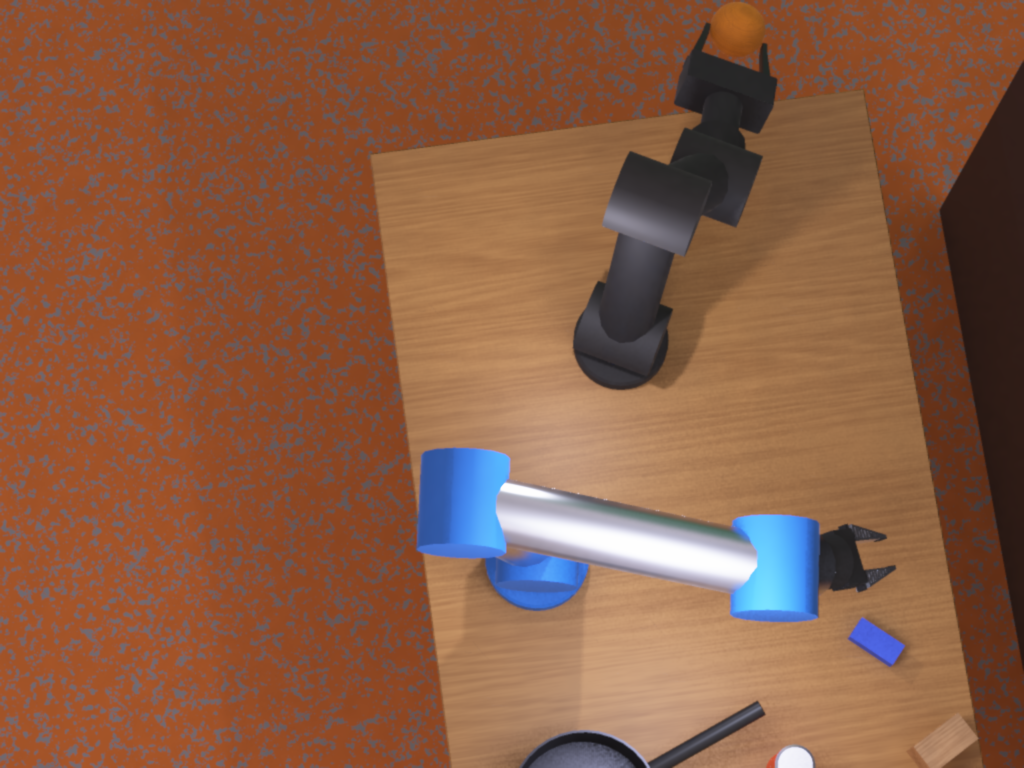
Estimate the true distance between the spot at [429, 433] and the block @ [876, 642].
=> ~0.68 m
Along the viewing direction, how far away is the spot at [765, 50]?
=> ~3.63 m
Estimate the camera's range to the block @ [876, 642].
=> ~3.55 m
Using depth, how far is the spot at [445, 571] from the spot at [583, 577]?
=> ~0.19 m
